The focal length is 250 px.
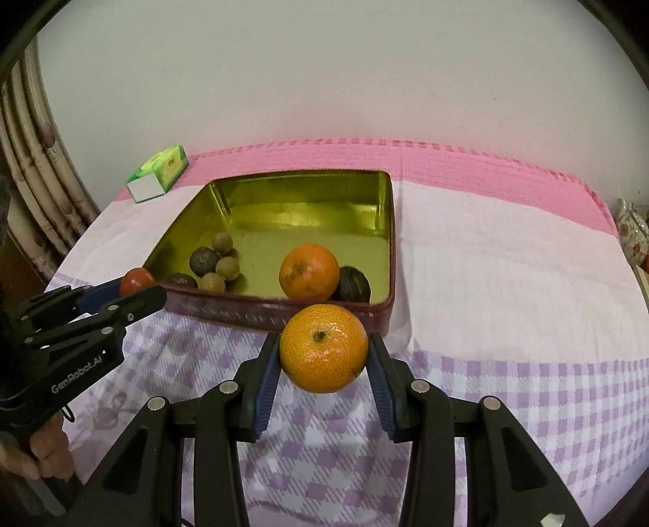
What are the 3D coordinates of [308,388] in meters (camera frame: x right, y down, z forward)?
(-0.006, 0.048, 0.100)

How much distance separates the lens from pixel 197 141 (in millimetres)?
500

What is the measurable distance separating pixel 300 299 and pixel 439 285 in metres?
0.132

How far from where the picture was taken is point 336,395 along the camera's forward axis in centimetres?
16.5

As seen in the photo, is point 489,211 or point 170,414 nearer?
point 170,414

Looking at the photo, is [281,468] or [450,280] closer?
[281,468]

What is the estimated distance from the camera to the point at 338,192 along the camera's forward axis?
288 millimetres

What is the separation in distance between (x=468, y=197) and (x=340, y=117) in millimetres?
282

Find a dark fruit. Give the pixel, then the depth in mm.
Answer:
[353,285], 181 mm

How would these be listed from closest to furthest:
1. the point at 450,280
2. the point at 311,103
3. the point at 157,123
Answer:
the point at 450,280 → the point at 311,103 → the point at 157,123

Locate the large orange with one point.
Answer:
(308,272)

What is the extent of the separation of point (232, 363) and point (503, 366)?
225 millimetres

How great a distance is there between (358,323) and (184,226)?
0.838ft

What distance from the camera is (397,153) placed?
388 mm

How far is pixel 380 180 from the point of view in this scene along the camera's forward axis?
0.259 m

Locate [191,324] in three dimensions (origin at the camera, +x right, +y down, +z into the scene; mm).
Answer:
(-128, 47, 218)

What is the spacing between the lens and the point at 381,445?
137mm

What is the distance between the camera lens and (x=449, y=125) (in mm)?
359

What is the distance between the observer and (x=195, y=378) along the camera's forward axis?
0.596ft

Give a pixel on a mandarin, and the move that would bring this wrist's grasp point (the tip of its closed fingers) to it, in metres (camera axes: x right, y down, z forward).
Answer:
(323, 349), offset (-0.001, -0.007, -0.032)

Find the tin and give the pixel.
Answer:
[387,227]
